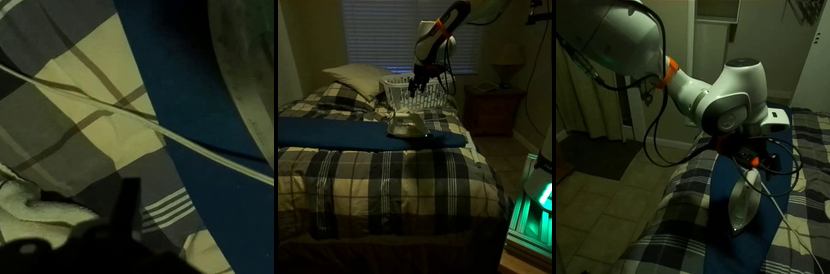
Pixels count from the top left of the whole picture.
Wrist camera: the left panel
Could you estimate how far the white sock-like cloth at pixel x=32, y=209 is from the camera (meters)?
Around 0.53m.
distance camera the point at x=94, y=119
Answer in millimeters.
It's about 479mm away.
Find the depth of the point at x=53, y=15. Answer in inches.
About 16in.
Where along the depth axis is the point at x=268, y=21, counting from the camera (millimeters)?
Roughly 247mm.
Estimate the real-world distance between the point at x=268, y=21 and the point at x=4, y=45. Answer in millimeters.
They're about 287mm apart.
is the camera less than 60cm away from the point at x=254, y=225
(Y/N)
Y
